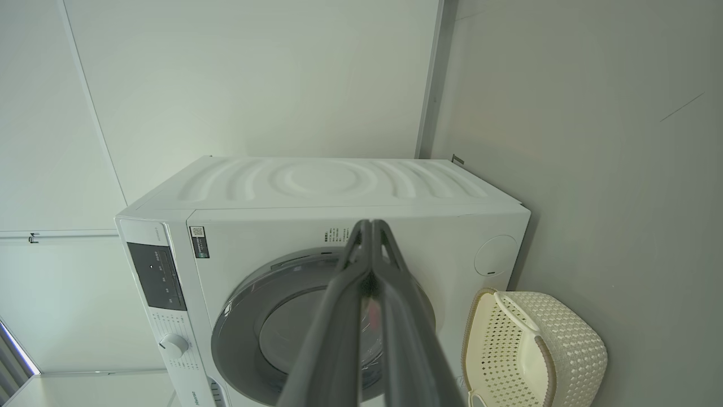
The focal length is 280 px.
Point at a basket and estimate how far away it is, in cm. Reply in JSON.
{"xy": [540, 328], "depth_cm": 40.8}
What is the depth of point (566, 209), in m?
0.507
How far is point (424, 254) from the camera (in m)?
0.548
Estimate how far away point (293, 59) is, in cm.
84.8
